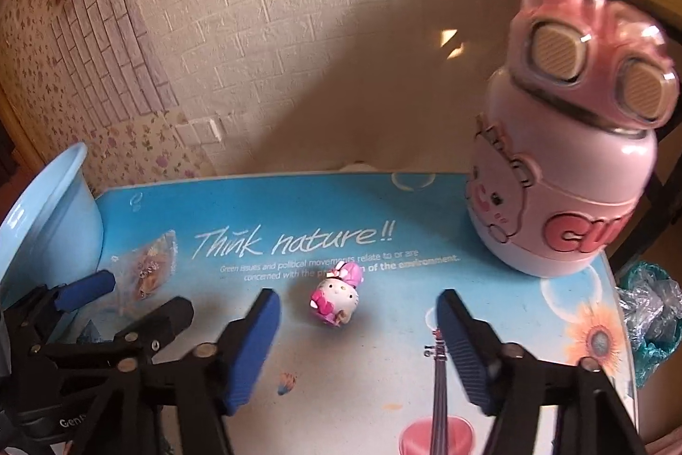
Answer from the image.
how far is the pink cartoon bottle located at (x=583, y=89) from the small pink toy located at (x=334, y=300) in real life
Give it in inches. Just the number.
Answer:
5.7
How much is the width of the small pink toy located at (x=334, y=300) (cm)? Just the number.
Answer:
2.2
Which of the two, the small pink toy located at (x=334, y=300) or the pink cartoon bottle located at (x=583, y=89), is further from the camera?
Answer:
small pink toy
